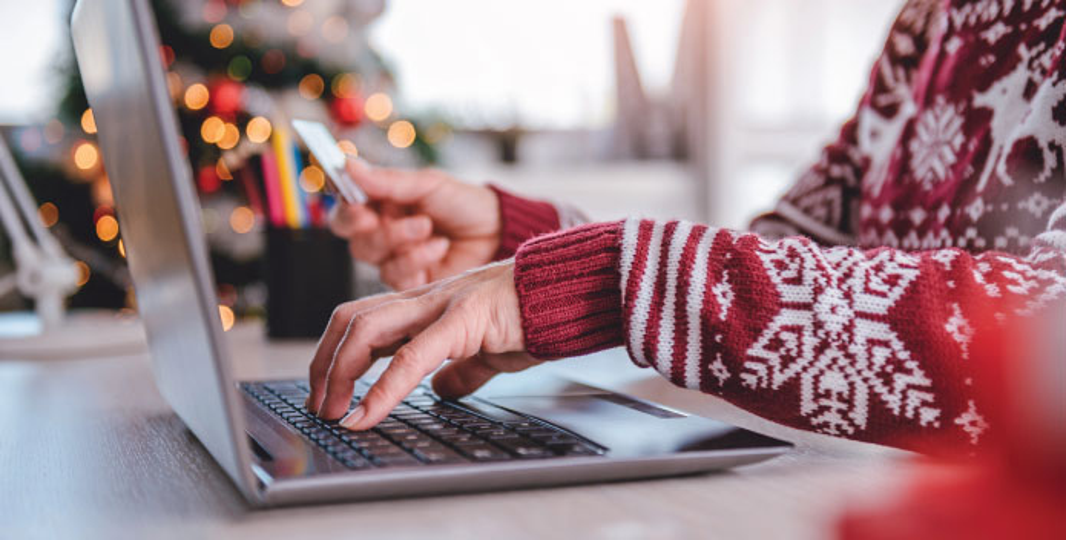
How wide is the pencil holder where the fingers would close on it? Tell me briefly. I'd say 7.6 centimeters.
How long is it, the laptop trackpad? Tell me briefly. Around 13.1 centimeters long.
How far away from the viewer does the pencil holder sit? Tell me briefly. Maybe 129.5 centimeters.
